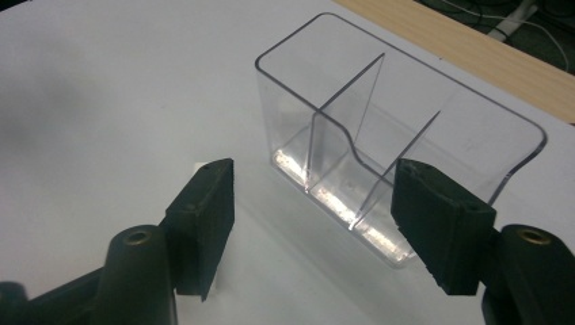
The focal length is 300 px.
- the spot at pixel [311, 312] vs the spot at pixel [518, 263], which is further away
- the spot at pixel [311, 312]
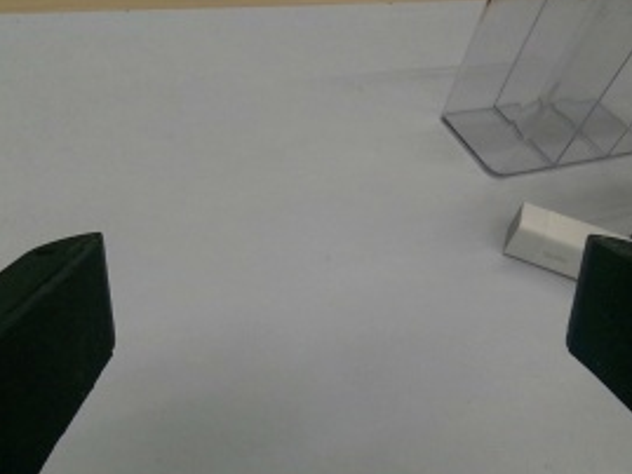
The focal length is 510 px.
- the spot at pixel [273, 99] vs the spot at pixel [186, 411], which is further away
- the spot at pixel [273, 99]
